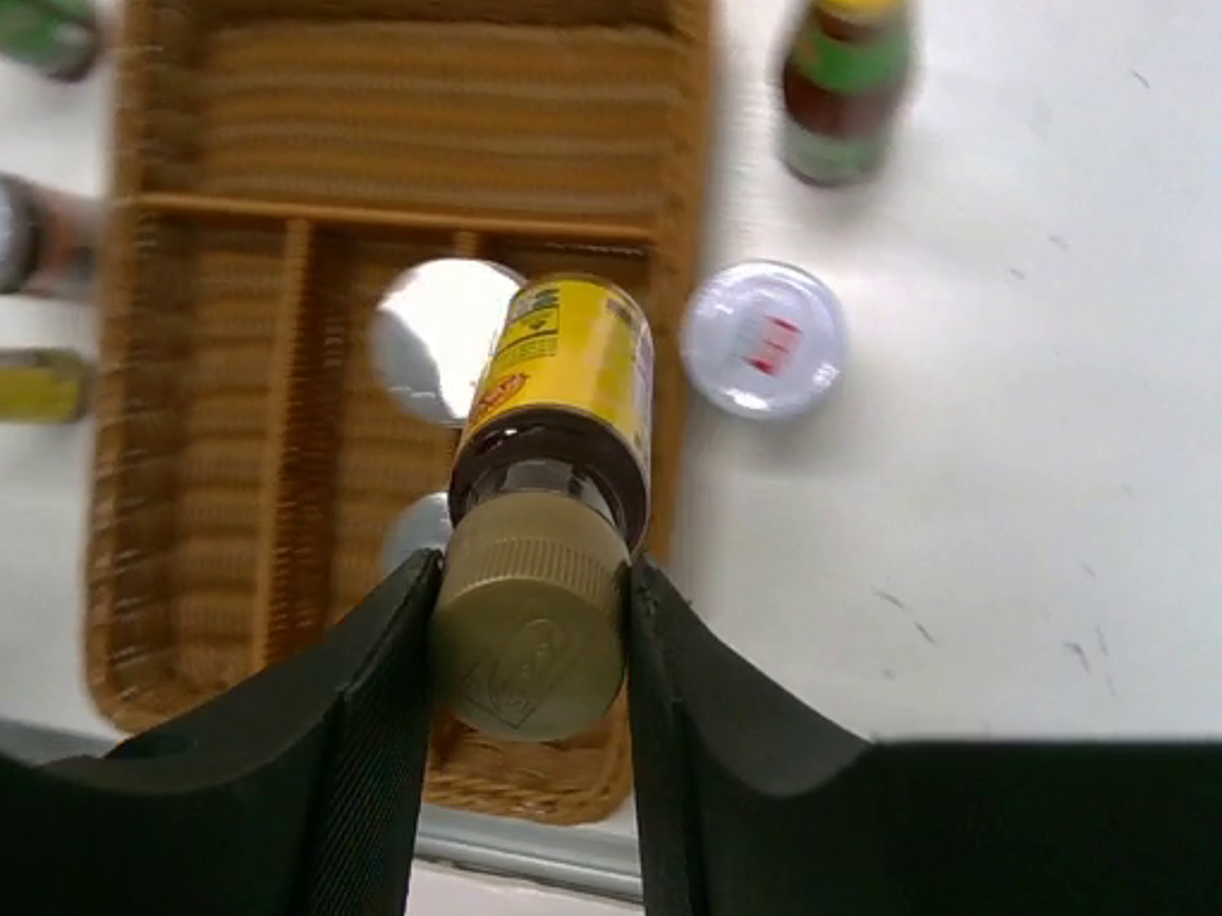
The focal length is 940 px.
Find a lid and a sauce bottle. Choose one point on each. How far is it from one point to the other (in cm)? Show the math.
Lid: at (529, 661), depth ≈ 12.9 cm
Sauce bottle: at (847, 70), depth ≈ 30.9 cm
Gap in the image plane ≈ 18.5 cm
Depth gap = 30.9 - 12.9 = 18.0 cm
Distance = sqrt(gap in the image plane^2 + depth gap^2) = sqrt(18.5^2 + 18.0^2) = 25.8 cm
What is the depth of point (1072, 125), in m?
0.417
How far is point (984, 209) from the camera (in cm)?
42.8
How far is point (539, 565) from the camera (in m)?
0.127
